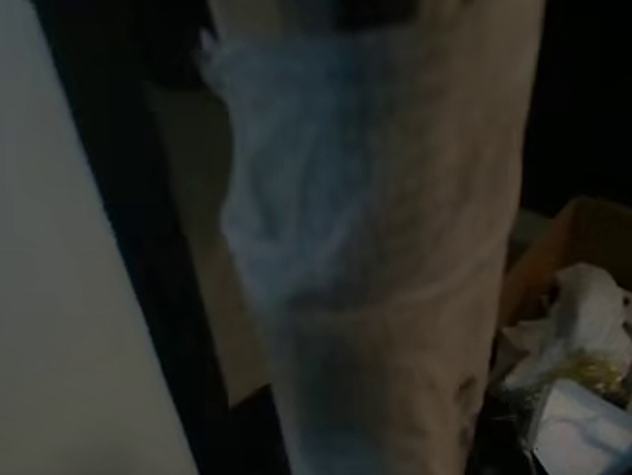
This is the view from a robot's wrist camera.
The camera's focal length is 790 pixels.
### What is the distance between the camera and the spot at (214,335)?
Approximately 0.455 metres.

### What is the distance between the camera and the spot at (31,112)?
Approximately 0.342 metres.

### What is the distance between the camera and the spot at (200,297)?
Approximately 0.433 metres.

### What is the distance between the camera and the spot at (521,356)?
Approximately 0.825 metres.

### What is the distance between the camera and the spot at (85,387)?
Approximately 0.445 metres.

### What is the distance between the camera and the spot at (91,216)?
Approximately 0.383 metres.

